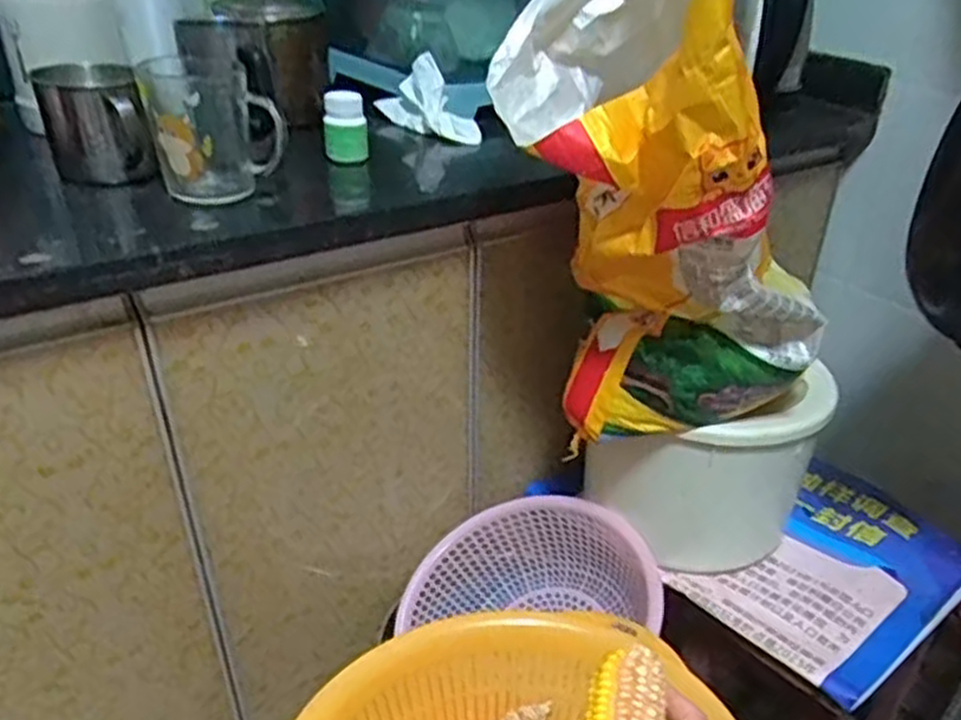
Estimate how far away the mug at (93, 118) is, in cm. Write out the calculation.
Edge pixels: (78, 63), (111, 187)
True span ≈ 11.2 cm
Apparent span = √((111 - 78)² + (187 - 63)²) = 128 px
Focal length ≈ 830 px
Depth = focal length × true span / apparent span = 830 × 11.2 / 128 = 72.6 cm
